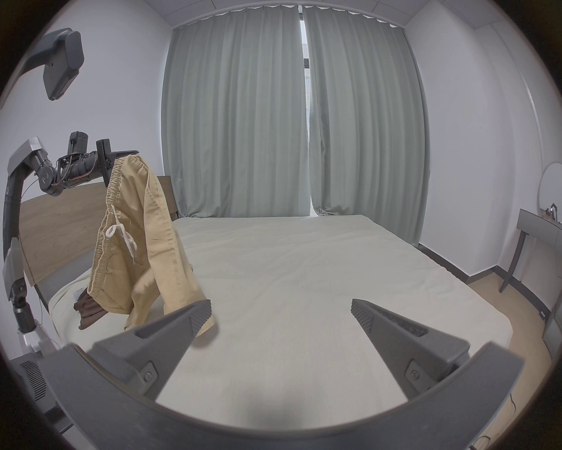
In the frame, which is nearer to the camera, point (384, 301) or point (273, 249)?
point (384, 301)

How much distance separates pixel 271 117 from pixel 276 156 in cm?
37.8

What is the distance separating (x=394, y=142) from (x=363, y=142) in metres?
0.332

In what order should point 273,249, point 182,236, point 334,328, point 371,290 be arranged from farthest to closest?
1. point 182,236
2. point 273,249
3. point 371,290
4. point 334,328

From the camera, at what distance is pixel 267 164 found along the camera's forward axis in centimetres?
134.7

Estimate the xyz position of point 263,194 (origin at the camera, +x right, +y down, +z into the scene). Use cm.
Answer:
(-16.5, -29.7, 143.8)

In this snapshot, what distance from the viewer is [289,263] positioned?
664 millimetres

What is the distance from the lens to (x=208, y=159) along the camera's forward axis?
4.357 feet

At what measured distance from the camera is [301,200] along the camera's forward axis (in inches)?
56.42

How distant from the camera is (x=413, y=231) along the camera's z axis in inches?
55.63

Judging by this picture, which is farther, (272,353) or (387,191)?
(387,191)

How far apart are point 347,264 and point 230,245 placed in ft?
2.065

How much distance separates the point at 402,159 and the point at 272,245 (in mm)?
1514

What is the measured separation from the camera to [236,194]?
143.7 cm

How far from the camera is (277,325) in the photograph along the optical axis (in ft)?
1.185

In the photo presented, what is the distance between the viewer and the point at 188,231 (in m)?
1.102

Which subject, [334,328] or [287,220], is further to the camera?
[287,220]

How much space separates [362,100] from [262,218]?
149.3 centimetres

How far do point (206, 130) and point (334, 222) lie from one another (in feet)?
4.820

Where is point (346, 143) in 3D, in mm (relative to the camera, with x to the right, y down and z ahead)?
(592, -736, 1212)

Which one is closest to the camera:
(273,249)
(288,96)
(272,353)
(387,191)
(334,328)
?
(272,353)

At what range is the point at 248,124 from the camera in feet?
3.997

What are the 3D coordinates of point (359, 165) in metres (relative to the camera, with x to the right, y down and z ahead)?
(0.760, -0.581, 1.308)
